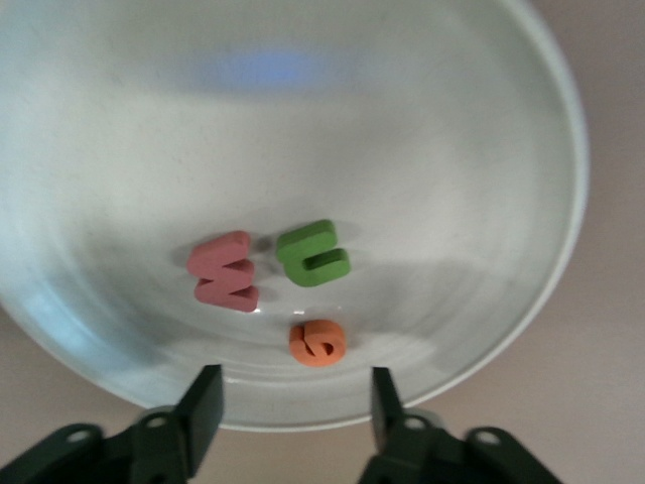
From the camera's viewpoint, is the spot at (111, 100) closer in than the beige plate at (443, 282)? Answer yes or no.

yes

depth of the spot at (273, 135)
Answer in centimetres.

13.0 centimetres

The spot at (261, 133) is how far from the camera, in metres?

0.129 metres

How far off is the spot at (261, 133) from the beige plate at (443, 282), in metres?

0.097 metres

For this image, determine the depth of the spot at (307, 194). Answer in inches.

5.6 inches

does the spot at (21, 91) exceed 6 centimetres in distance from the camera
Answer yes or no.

yes

